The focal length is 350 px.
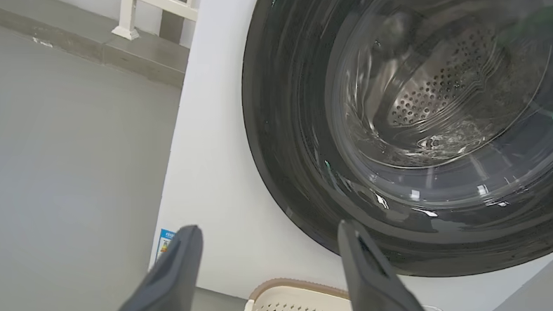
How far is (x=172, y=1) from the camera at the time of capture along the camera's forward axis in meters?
0.916

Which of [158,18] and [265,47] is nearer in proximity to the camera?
[265,47]

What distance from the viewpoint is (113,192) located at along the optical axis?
2.161 ft

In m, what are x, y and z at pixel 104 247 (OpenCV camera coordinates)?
(-0.282, 0.151, 0.564)

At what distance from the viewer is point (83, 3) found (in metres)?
1.042

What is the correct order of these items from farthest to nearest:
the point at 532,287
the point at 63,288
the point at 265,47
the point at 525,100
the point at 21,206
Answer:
the point at 532,287 → the point at 21,206 → the point at 63,288 → the point at 525,100 → the point at 265,47

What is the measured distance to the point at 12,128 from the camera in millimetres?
695

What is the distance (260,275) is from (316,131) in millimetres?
258

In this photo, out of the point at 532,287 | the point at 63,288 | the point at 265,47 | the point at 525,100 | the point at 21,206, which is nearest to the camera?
the point at 265,47

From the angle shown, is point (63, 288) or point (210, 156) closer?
point (210, 156)

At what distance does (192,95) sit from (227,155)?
0.259 ft

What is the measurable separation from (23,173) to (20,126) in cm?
14.1

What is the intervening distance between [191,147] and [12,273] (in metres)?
0.334

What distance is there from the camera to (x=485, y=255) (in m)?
0.433

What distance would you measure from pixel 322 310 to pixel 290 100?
0.335 metres

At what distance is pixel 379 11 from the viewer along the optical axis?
334mm

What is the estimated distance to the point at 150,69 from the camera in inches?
37.09

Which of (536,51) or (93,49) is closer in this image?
(536,51)

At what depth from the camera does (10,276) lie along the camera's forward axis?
476mm

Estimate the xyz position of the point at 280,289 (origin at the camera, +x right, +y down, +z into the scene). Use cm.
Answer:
(0.5, 19.0, 48.4)

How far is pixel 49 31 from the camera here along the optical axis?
0.932 meters

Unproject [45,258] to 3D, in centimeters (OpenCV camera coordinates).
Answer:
(-34.9, 15.6, 51.4)

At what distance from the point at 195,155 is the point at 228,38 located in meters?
0.142
